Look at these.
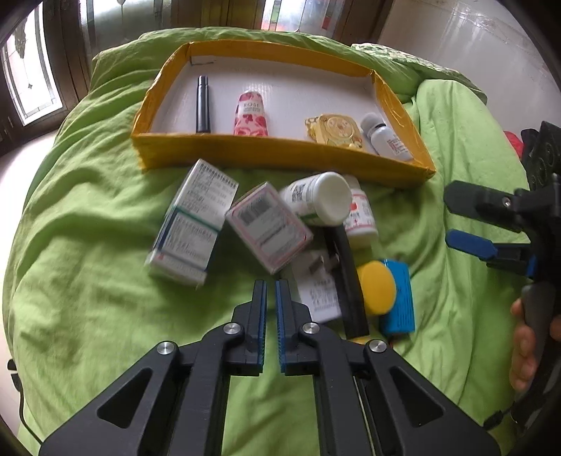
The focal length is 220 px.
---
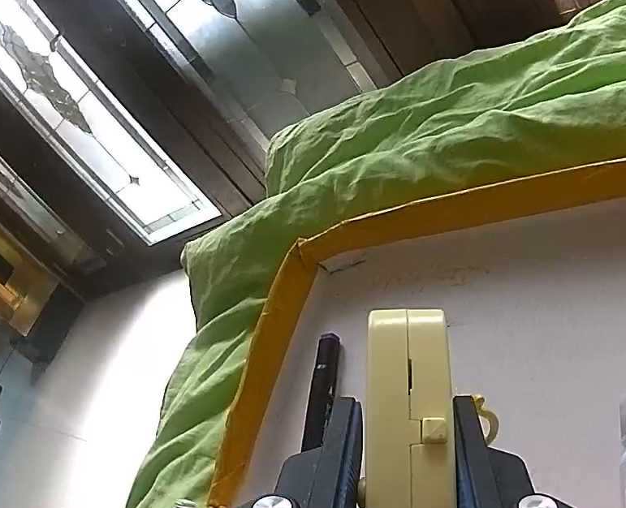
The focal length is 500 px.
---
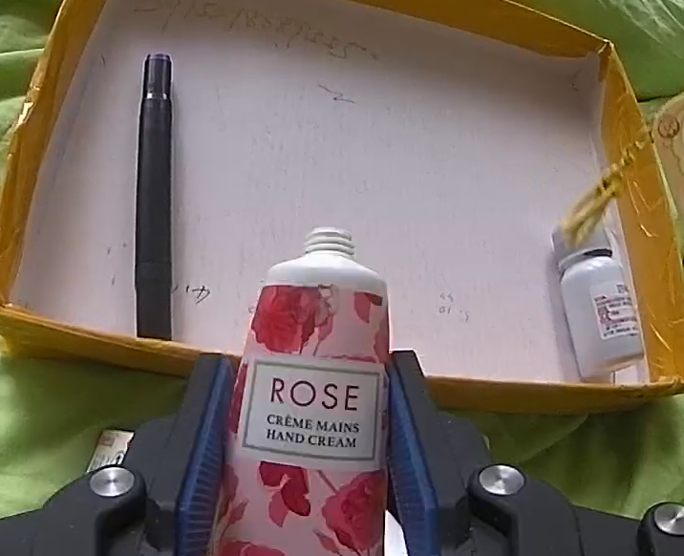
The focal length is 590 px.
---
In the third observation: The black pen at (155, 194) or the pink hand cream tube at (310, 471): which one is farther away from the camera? Comparing the pink hand cream tube at (310, 471) and the black pen at (155, 194), the more distant object is the black pen.
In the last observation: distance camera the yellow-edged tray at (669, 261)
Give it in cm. The yellow-edged tray at (669, 261) is at a depth of 28.6 cm.
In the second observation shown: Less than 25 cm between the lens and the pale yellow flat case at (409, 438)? yep
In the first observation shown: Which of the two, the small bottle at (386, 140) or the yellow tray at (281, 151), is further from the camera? Of the small bottle at (386, 140) and the yellow tray at (281, 151), the more remote from the camera is the small bottle.
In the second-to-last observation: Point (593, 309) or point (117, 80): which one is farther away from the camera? From the camera's viewpoint, the farther of point (593, 309) and point (117, 80) is point (117, 80).
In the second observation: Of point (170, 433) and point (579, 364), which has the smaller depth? Out of point (170, 433) and point (579, 364), closest to the camera is point (579, 364).
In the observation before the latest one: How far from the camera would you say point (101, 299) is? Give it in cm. From the lens, point (101, 299) is about 256.2 cm away.
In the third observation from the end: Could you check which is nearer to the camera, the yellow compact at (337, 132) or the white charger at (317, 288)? Measured from the camera, the closer of the yellow compact at (337, 132) and the white charger at (317, 288) is the white charger.
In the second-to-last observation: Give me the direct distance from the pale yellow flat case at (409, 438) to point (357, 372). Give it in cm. The 3D distance between the pale yellow flat case at (409, 438) and point (357, 372) comes to 24.3 cm.
